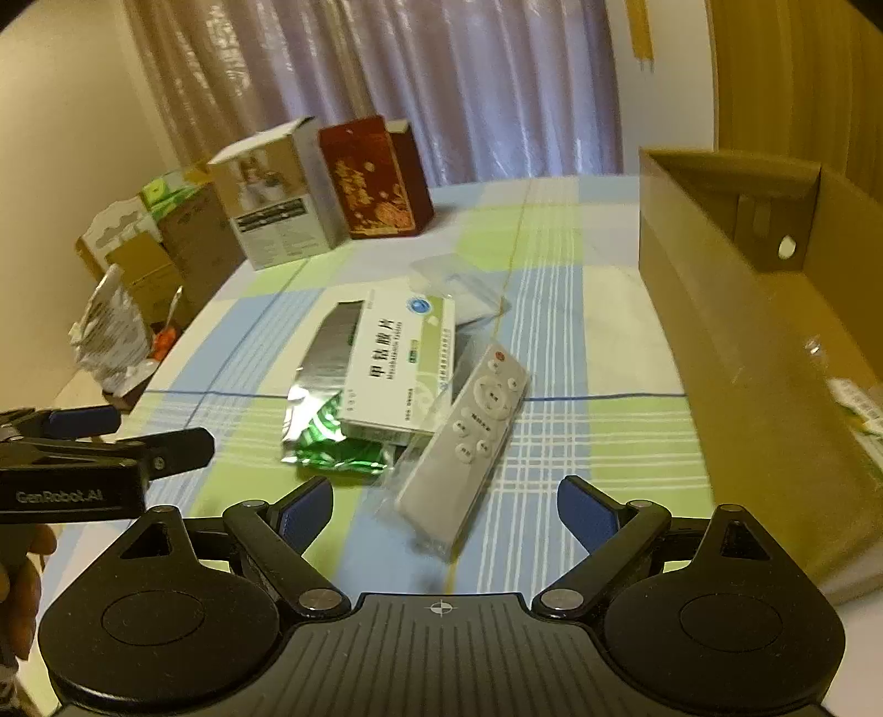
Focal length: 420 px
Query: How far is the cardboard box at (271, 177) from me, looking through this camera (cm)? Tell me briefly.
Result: Roughly 45.7 cm.
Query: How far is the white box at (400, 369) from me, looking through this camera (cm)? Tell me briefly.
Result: Roughly 27.8 cm.
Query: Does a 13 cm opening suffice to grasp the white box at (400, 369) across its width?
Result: yes
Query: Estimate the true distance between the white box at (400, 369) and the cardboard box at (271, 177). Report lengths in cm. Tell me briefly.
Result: Approximately 36.9 cm.
